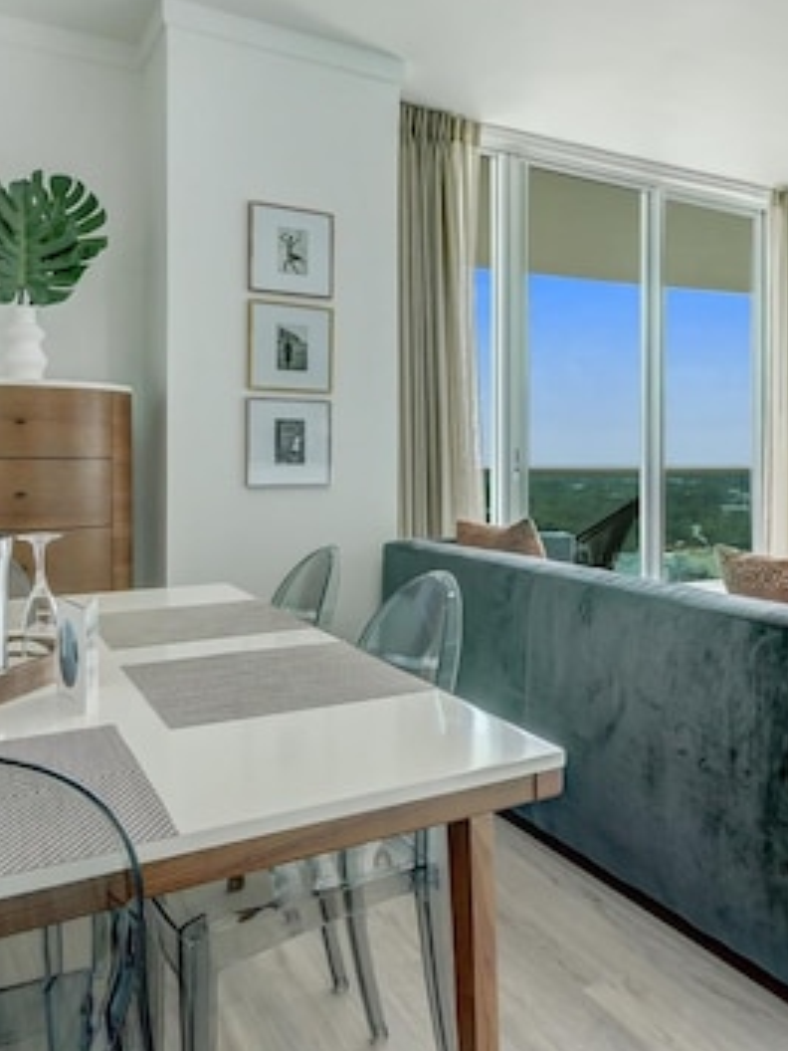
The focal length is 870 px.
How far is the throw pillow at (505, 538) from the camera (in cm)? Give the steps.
Opposite edges: (454, 527), (542, 540)
Real span: about 32.2 cm
Span in pixels = sqrt((542 - 454)^2 + (540 - 527)^2) = 89 px
Depth = focal length * real span / span in pixels = 870 * 32.2 / 89 = 314.8 cm
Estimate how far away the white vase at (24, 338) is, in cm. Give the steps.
Opposite edges: (27, 304), (26, 381)
Real span: about 25.1 cm
Span in pixels = sqrt((27 - 26)^2 + (381 - 304)^2) = 77 px
Depth = focal length * real span / span in pixels = 870 * 25.1 / 77 = 283.6 cm
